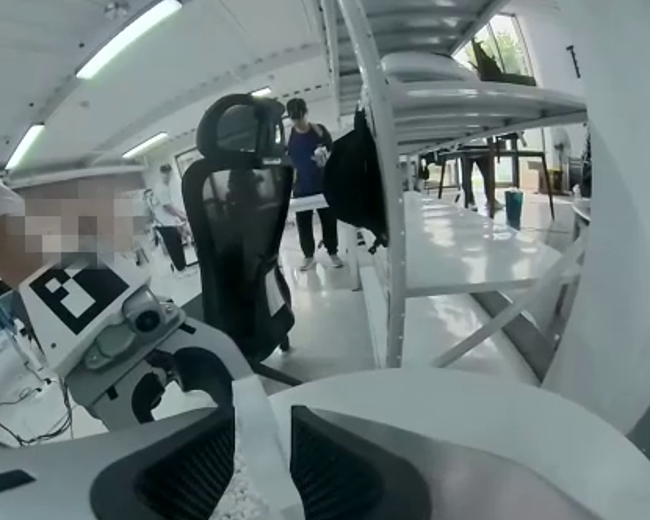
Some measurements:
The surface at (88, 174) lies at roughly 9.8 ft from the camera.
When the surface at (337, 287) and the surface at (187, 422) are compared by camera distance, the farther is the surface at (337, 287).
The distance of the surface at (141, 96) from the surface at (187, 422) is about 13.5 ft.
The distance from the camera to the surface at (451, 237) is 2.7 ft.
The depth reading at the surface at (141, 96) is 7.8 ft.
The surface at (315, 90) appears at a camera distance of 13.7 ft.
